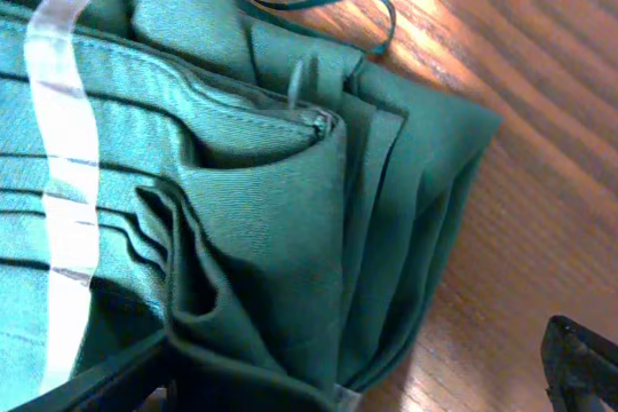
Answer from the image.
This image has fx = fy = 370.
What vertical offset, in the gripper frame, lies between the white strip @ 71,250 and the gripper's approach axis? Reply in plain English.
=> 0.017 metres up in the wrist view.
How far is the green cloth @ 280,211 displaced sideways from the gripper fingers? Reply in plain English.
=> Roughly 0.017 metres left for the green cloth.
Please report the left/right offset of the white strip @ 71,250 from the gripper. Reply in plain English.
=> I'd say 0.080 metres left.
Distance of the white strip @ 71,250 from the lens? Reply in plain English.
=> It's about 0.102 metres away.
